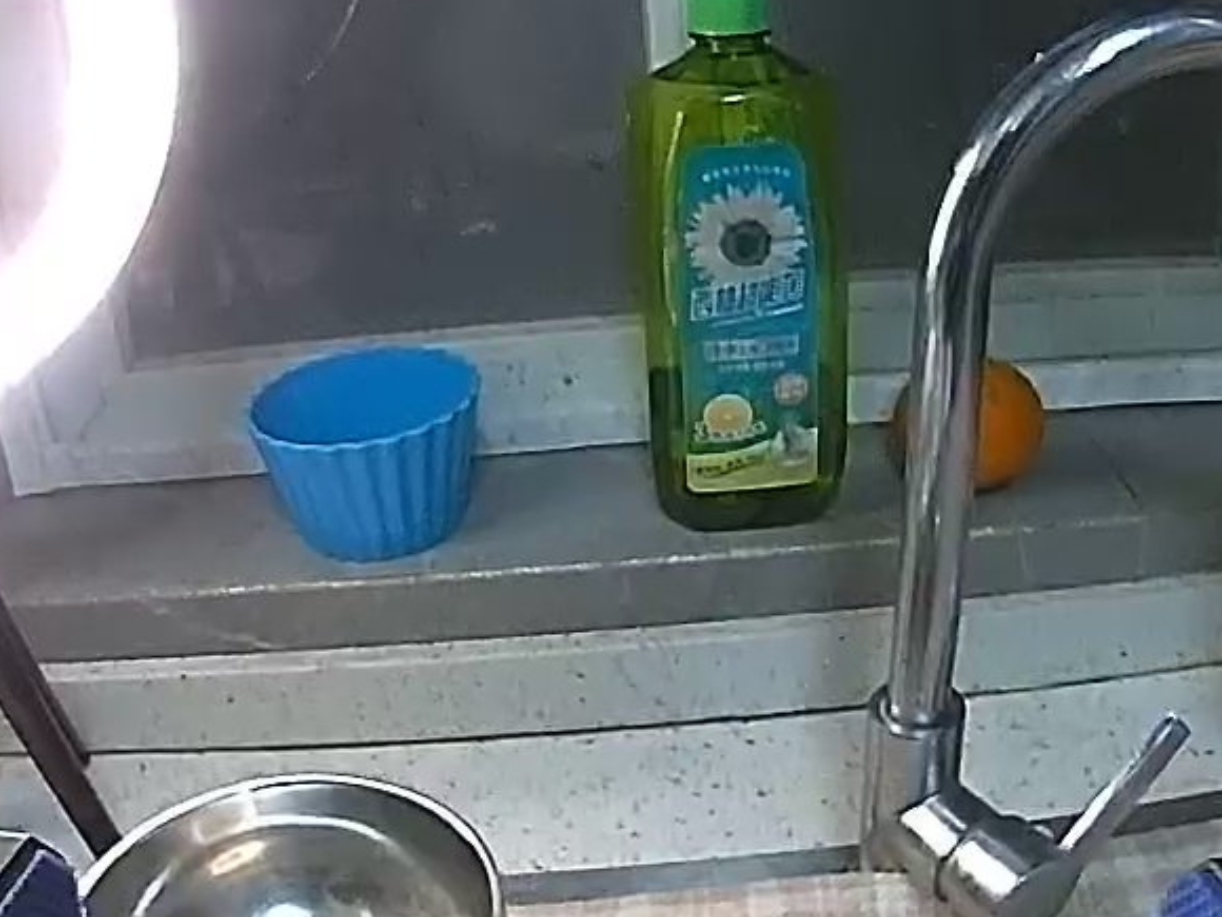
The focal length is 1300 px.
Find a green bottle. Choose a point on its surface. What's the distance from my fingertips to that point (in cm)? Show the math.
Where the fingertips would meet: pixel (620, 843), depth ≈ 12.9 cm
Green bottle: pixel (736, 127), depth ≈ 51.3 cm
Ahead = object depth − fingertip depth = 51.3 − 12.9 = 38.4 cm
Right of the fingertips ≈ 5.0 cm
Down from the fingertips ≈ -18.2 cm
Distance = √(ahead² + right² + down²) = √(38.4² + 5.0² + (-18.2)²) = 42.8 cm
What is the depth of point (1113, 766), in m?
0.56
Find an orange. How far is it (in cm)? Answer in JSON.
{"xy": [1018, 441], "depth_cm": 59.2}
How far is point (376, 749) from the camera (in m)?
0.61
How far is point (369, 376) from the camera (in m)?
0.64
